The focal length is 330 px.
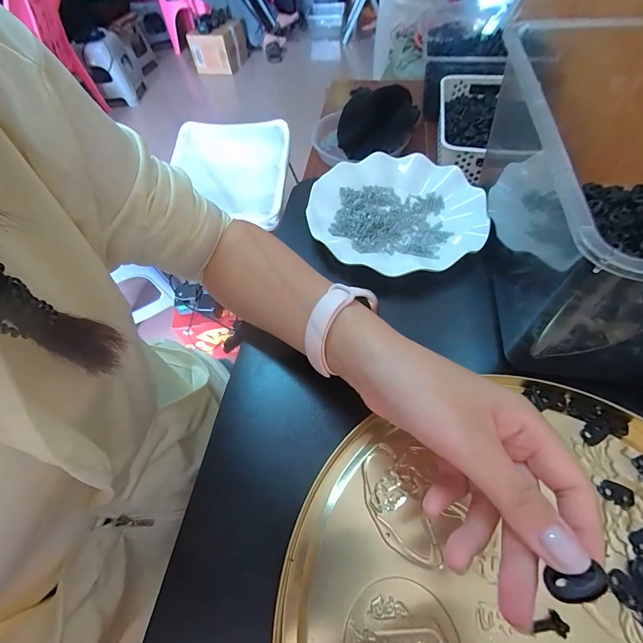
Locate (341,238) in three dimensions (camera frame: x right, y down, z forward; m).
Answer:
(0.020, -0.086, 0.347)

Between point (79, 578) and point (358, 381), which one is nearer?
point (358, 381)

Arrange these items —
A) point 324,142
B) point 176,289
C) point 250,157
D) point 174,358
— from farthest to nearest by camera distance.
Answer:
point 250,157 > point 176,289 > point 324,142 > point 174,358

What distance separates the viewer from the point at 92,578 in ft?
0.877

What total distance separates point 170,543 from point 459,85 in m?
1.026

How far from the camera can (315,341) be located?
22.1 cm

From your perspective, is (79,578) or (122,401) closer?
(122,401)

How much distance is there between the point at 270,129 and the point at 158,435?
4.016ft

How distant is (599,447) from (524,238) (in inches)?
7.74

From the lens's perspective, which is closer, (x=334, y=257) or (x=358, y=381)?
(x=358, y=381)

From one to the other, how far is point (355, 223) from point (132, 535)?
368 millimetres

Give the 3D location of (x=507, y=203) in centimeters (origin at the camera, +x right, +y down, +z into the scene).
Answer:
(19.6, -12.4, 35.1)

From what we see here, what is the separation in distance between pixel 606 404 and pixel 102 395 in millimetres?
347

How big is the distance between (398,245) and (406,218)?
0.039 metres

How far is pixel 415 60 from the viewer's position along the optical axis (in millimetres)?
1178

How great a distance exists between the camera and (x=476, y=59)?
777 millimetres

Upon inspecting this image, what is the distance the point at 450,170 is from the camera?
1.267 ft

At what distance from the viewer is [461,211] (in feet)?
1.178

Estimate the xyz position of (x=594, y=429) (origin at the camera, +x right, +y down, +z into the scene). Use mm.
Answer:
(196, 77, 239)

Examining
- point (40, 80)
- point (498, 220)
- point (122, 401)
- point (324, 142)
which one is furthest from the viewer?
point (324, 142)

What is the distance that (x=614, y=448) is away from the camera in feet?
0.761

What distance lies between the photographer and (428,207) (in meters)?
0.379

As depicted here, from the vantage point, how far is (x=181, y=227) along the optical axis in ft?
0.818
